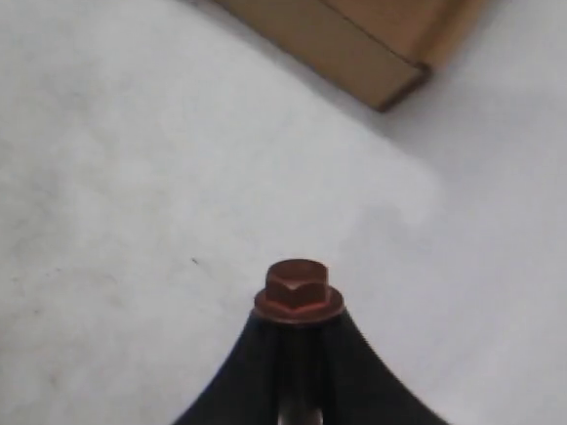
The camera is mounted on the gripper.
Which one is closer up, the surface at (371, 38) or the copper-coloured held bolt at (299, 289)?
copper-coloured held bolt at (299, 289)
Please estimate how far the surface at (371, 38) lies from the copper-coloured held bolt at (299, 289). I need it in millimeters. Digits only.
86
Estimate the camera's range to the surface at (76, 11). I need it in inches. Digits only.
7.0
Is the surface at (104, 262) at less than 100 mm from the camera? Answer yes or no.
no
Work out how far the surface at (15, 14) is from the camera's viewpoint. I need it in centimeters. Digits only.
17.6
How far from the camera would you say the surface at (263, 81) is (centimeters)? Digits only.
18.4
